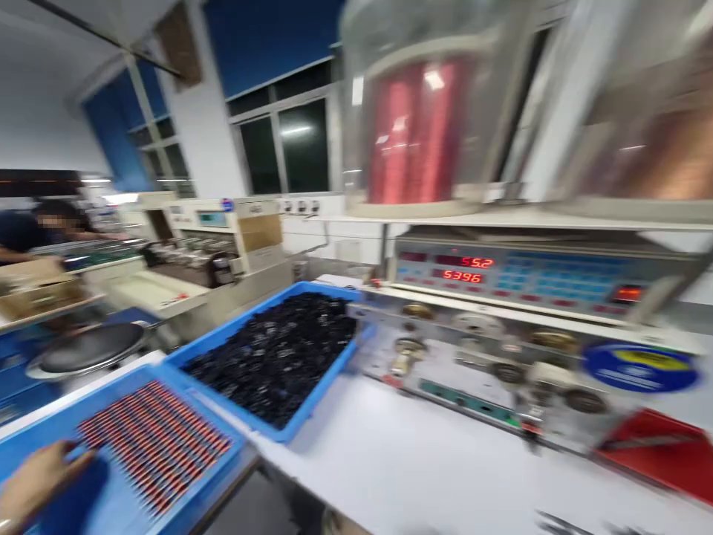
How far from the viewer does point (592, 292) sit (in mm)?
302

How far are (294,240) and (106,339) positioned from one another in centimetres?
143.9

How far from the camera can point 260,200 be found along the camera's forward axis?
1170 millimetres

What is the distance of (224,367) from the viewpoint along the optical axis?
1.688 ft

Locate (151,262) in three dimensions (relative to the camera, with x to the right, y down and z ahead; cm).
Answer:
(-130.9, -4.1, 130.8)

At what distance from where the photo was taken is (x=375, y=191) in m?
0.397

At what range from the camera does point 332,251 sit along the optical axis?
1910 mm

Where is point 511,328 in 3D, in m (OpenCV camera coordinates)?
(0.197, 0.106, 0.334)

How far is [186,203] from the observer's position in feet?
3.766

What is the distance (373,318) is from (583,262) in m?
0.260

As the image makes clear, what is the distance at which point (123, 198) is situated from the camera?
1.687 metres

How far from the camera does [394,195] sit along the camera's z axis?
39.9 centimetres

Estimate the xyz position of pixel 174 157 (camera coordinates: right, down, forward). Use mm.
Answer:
(-3025, -2414, 3489)

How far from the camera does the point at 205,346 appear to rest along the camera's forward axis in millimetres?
562
